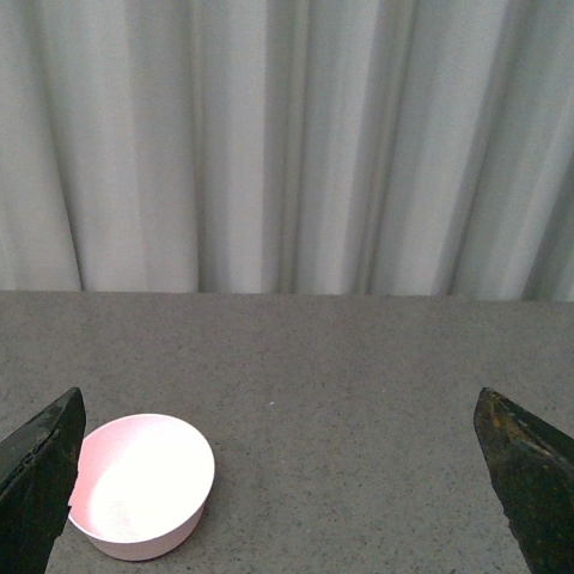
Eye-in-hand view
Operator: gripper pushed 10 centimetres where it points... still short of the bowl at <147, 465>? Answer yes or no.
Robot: yes
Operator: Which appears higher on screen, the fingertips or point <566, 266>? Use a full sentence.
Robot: In the picture, point <566, 266> appears higher than the fingertips.
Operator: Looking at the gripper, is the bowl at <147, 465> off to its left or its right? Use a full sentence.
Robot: The bowl at <147, 465> lies to the gripper's left.
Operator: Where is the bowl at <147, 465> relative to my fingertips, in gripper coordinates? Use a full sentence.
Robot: It's 8.6 centimetres left, 28.7 centimetres down and 22.2 centimetres forward.
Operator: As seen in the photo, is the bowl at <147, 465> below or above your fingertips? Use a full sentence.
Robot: The bowl at <147, 465> appears below the fingertips in the photo.
